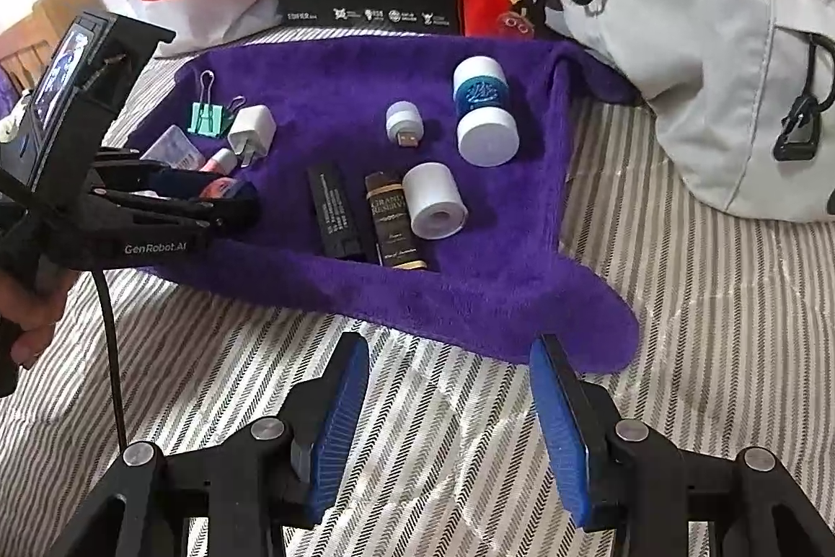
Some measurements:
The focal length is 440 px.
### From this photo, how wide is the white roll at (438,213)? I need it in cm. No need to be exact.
About 3cm.

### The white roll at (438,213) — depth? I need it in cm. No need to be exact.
About 23cm.

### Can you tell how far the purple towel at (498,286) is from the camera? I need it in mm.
About 182mm.

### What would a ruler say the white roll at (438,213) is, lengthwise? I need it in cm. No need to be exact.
About 4cm.

